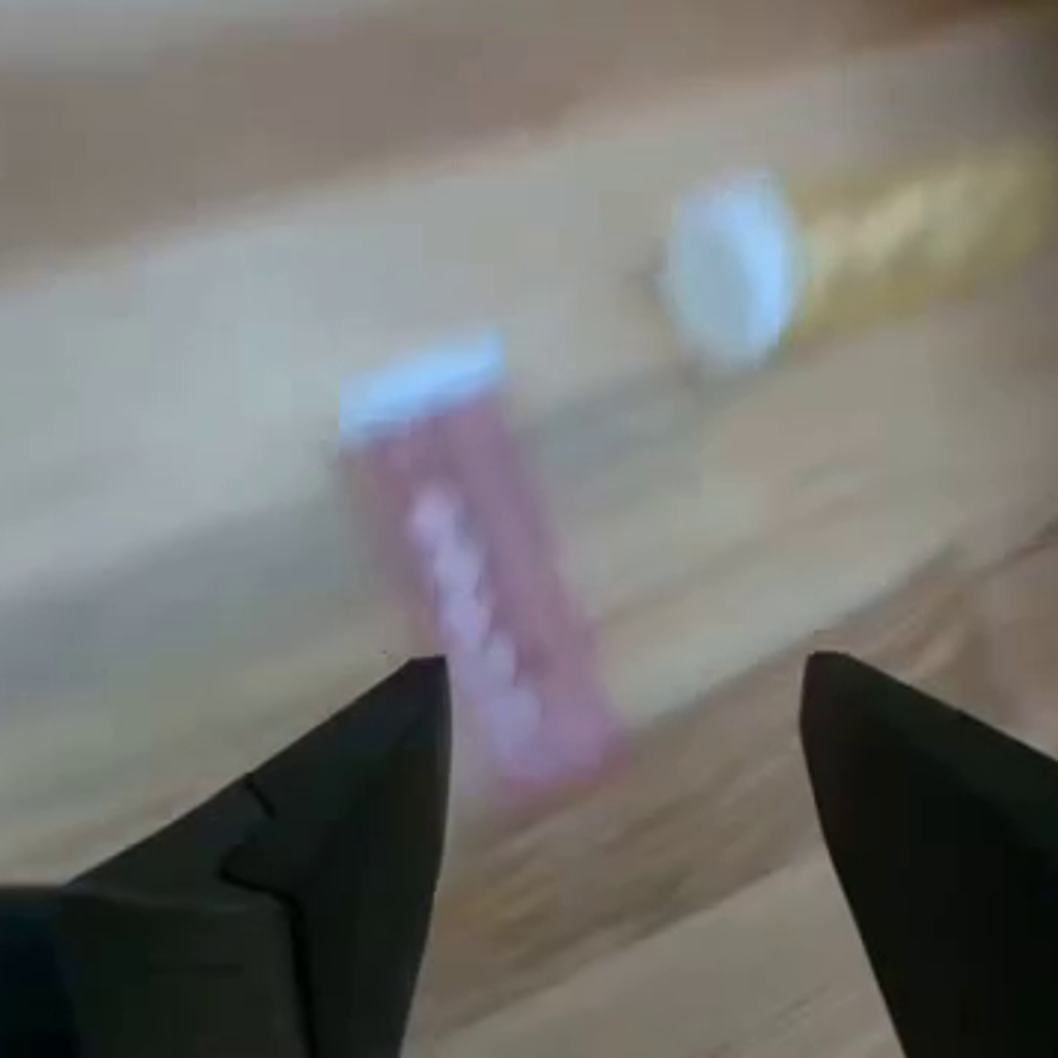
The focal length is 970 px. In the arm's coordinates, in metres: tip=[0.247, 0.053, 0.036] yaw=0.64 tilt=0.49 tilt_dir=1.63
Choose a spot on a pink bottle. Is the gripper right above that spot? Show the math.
Pink bottle: pixel (474, 554)
Where the gripper would land: (519, 668)
Offset right in the image ≈ -0.008 m
Offset up in the image ≈ 0.018 m
Image right, in the arm's axes = (cos(yaw), sin(yaw)) = (cos(0.64), sin(0.64)) = (0.802, 0.597)
Image up, in the arm's axes = (-sin(yaw), cos(yaw)) = (-0.597, 0.802)
Move = offset right * image right + offset up * image up = -0.008 * (0.802, 0.597) + 0.018 * (-0.597, 0.802) = (-0.017, 0.010) m
Target = tip + move = (0.247, 0.053) + (-0.017, 0.010) = (0.230, 0.063) m
Length of the move = sqrt((-0.017)^2 + 0.010^2) = 0.01972 m
Lined up (within 0.02 m)? 0.01972 < 0.02, so yes
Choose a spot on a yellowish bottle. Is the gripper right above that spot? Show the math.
Yellowish bottle: pixel (851, 239)
Where the gripper would land: (519, 668)
Offset right in the image ≈ 0.061 m
Offset up in the image ≈ 0.075 m
Image right, in the arm's axes = (cos(yaw), sin(yaw)) = (cos(0.64), sin(0.64)) = (0.802, 0.597)
Image up, in the arm's axes = (-sin(yaw), cos(yaw)) = (-0.597, 0.802)
Move = offset right * image right + offset up * image up = 0.061 * (0.802, 0.597) + 0.075 * (-0.597, 0.802) = (0.004, 0.097) m
Target = tip + move = (0.247, 0.053) + (0.004, 0.097) = (0.251, 0.150) m
Length of the move = sqrt(0.004^2 + 0.097^2) = 0.097 m
Lined up (within 0.02 m)? 0.097 >= 0.02, so no
